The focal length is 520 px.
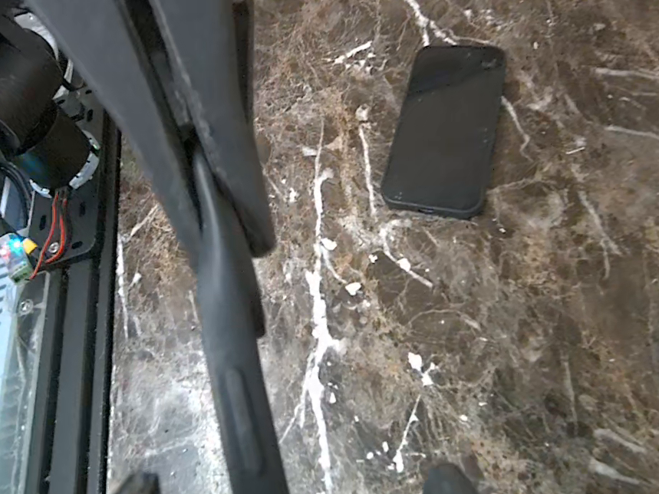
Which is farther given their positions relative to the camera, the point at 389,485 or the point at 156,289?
the point at 156,289

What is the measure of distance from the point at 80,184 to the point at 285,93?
20.4 cm

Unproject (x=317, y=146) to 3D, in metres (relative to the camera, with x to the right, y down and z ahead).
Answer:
(-0.011, -0.081, 0.432)

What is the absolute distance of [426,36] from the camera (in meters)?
0.460

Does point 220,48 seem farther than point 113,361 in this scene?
No

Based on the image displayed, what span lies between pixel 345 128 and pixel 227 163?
0.345 metres

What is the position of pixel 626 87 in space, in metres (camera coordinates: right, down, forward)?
(0.220, -0.114, 0.394)

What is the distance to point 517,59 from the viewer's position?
1.401 feet

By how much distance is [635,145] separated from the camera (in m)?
0.372

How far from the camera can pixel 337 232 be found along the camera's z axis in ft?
1.288

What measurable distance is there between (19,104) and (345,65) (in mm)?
274

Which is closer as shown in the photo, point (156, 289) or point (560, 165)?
point (560, 165)

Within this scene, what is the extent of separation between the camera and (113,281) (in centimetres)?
42.3

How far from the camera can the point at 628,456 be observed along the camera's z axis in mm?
296

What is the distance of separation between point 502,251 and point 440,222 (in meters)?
0.045

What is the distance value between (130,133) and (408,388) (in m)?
0.272

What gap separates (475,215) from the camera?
1.224 feet

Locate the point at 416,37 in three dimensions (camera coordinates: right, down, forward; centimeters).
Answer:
(7.8, -18.0, 46.2)

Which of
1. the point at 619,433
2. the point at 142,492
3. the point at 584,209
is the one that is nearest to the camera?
the point at 142,492

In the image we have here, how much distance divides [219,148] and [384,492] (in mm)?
264

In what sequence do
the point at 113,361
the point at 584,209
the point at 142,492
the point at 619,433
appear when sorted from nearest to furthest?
1. the point at 142,492
2. the point at 619,433
3. the point at 584,209
4. the point at 113,361

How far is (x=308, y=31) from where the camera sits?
49.7 centimetres

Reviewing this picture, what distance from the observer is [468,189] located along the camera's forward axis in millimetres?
374
